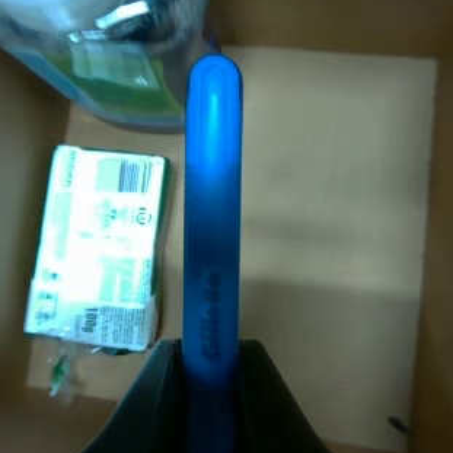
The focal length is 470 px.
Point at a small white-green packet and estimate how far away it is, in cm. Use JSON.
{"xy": [91, 294], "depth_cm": 20.6}
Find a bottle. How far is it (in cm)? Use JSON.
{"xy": [88, 2], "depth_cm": 13.1}
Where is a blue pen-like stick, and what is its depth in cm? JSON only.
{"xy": [214, 95], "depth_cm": 8.4}
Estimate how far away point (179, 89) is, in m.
0.18
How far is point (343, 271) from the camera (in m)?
0.22
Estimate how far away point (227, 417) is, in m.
0.08
